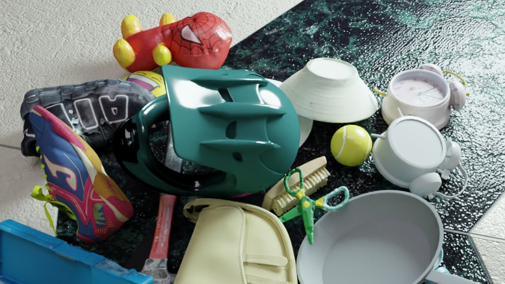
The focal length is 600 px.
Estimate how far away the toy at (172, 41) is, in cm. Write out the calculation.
Edge pixels: (113, 44), (231, 39)
Real size ≈ 22.1 cm
Size in the image = √((231 - 113)² + (44 - 39)²) = 118 px
Depth = focal length · real size / size in the image = 600 · 22.1 / 118 = 112.4 cm
